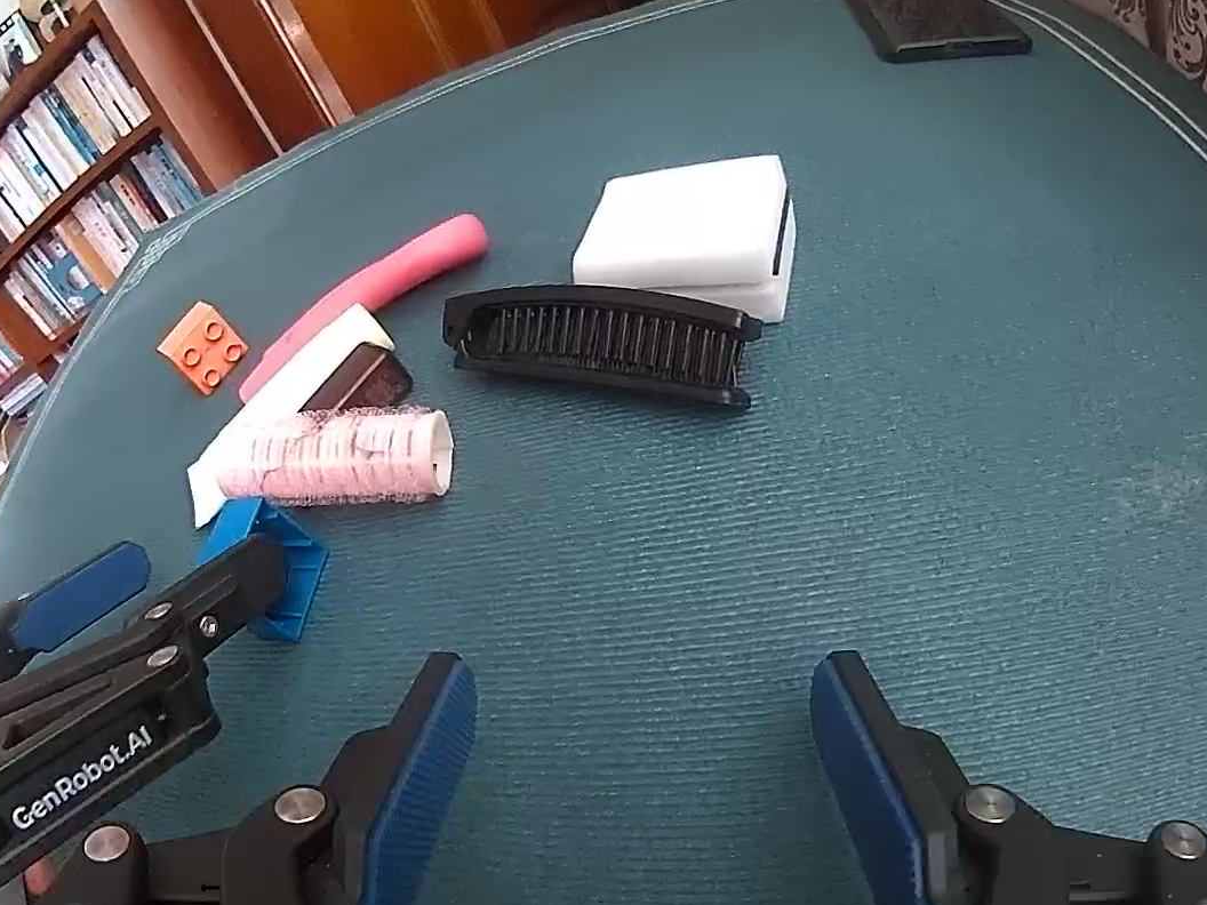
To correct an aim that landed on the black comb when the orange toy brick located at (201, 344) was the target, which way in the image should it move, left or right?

Left.

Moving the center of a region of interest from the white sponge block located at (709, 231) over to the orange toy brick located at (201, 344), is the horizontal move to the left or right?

Left.

